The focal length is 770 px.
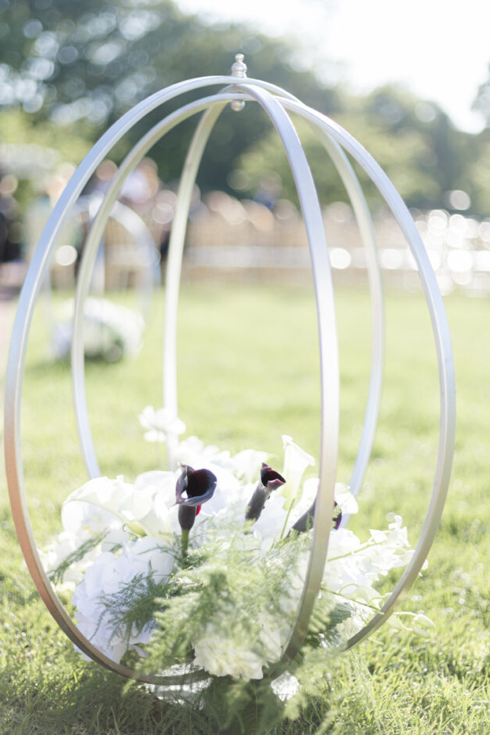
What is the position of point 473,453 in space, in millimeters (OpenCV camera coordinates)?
(1182, 444, 3972)

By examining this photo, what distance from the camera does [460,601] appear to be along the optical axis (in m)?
2.36

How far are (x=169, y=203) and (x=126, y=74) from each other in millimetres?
25483

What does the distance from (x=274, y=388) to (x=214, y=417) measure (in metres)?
1.09

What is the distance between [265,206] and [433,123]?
37.2m

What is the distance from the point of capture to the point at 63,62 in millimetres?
36264

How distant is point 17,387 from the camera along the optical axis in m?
1.50

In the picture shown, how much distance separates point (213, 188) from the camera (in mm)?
39459

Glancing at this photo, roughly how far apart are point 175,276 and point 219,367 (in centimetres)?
372

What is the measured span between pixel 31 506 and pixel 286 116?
2.08 m

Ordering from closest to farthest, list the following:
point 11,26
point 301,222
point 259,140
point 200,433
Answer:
point 200,433
point 301,222
point 11,26
point 259,140

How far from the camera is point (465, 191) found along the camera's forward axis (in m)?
48.1

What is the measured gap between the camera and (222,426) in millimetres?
4268

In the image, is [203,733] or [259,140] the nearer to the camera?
[203,733]

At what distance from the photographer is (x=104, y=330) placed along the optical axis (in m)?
5.94

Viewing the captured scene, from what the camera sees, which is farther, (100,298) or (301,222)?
(301,222)

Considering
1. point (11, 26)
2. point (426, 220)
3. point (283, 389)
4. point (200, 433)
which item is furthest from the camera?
point (11, 26)

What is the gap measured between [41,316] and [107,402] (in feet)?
12.5

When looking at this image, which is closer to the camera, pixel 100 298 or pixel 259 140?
pixel 100 298

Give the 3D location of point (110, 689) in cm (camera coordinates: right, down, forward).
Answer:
(-31, 74, 176)

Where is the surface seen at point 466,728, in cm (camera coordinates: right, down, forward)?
(49, 80, 172)

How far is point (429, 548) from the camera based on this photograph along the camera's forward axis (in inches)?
58.5

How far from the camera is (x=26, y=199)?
14373 mm
